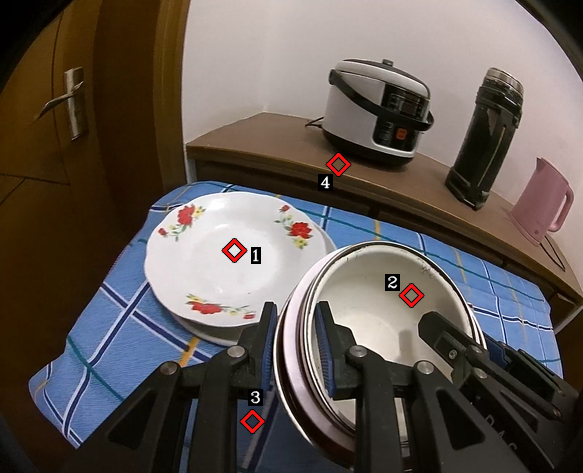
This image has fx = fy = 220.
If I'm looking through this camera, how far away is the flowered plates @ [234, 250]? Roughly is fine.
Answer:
24 centimetres
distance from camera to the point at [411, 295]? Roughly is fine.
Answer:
13 centimetres
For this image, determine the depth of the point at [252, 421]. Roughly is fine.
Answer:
13 centimetres
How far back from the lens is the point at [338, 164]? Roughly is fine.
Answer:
36 centimetres
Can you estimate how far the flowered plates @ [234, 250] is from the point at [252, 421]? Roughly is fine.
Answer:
17 centimetres
